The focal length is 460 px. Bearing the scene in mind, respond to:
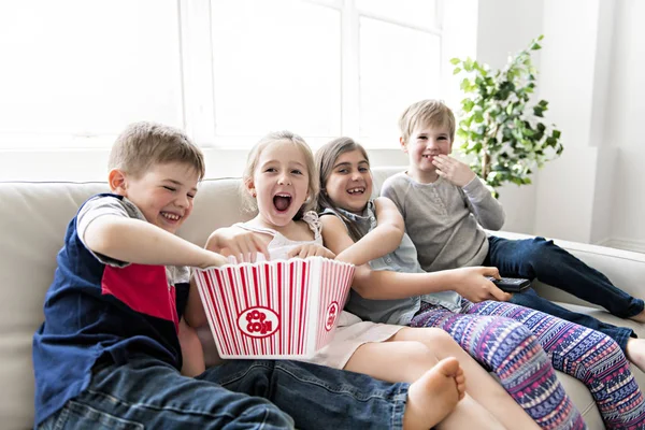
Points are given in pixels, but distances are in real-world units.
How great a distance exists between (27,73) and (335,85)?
1.60m

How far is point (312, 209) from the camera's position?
54.0 inches

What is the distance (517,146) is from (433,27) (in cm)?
116

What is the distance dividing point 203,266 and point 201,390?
0.72 feet

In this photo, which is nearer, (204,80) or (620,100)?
(204,80)

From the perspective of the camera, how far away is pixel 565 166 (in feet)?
11.8

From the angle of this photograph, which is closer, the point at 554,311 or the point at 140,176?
the point at 140,176

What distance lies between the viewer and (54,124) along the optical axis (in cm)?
171

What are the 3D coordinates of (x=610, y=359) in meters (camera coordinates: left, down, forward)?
(-0.69, 0.35, 1.12)

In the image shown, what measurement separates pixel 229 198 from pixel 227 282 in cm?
51

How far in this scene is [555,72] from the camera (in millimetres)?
3518

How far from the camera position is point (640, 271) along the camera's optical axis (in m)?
1.47

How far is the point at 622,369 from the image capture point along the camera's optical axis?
3.67ft

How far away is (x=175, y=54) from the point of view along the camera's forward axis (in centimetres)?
195

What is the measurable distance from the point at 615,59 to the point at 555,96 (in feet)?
1.67

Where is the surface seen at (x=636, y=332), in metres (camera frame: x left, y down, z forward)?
(-0.91, 0.34, 1.34)

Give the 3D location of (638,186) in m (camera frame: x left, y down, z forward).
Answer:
(-2.41, -0.22, 3.54)

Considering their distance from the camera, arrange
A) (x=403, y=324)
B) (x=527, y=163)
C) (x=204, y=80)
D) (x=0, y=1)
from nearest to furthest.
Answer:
(x=403, y=324), (x=0, y=1), (x=204, y=80), (x=527, y=163)

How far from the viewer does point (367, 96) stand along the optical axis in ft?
9.76

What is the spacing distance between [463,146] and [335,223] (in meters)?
1.72

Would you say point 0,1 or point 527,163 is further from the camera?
point 527,163

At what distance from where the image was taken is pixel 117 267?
88cm

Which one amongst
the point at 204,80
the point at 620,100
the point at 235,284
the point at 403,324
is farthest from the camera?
the point at 620,100
